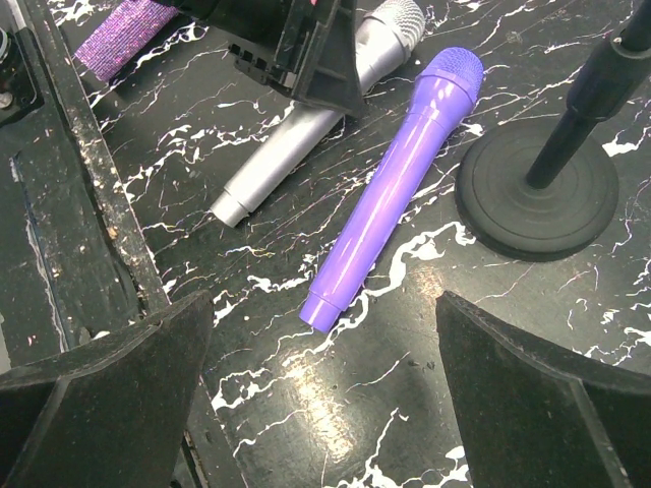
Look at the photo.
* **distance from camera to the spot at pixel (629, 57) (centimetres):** 15.8
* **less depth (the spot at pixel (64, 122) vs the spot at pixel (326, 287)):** spot at pixel (326, 287)
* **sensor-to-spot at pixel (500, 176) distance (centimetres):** 28.9
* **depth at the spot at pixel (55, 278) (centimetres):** 36.5
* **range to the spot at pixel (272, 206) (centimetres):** 33.7
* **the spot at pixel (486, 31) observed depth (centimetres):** 34.3
